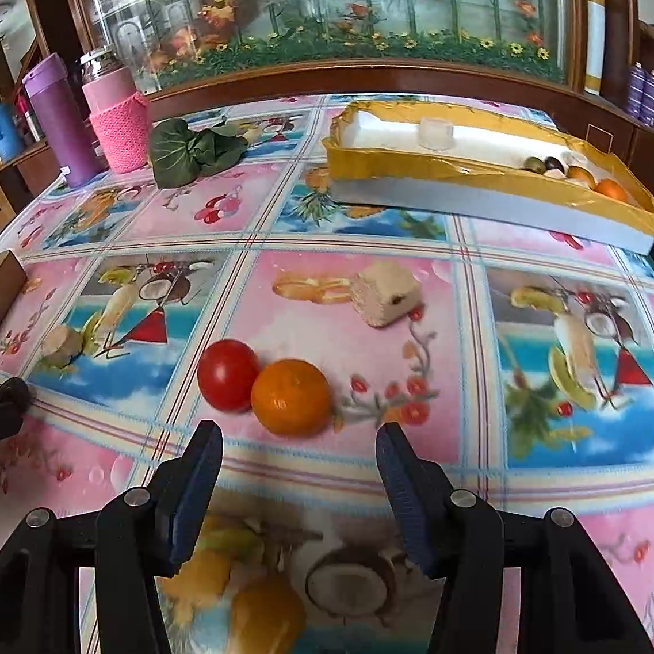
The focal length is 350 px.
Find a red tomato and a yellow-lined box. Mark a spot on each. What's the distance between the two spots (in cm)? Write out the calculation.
Red tomato: pixel (226, 374), depth ≈ 14.8 cm
Yellow-lined box: pixel (475, 182), depth ≈ 20.4 cm
Offset across the image ≈ 19.6 cm
Depth offset = 20.4 - 14.8 = 5.6 cm
Total distance = √(offset across the image² + depth offset²) = √(19.6² + 5.6²) = 20.4 cm
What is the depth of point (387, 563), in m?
0.111
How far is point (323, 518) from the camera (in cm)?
12.6
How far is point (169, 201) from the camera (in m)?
0.318
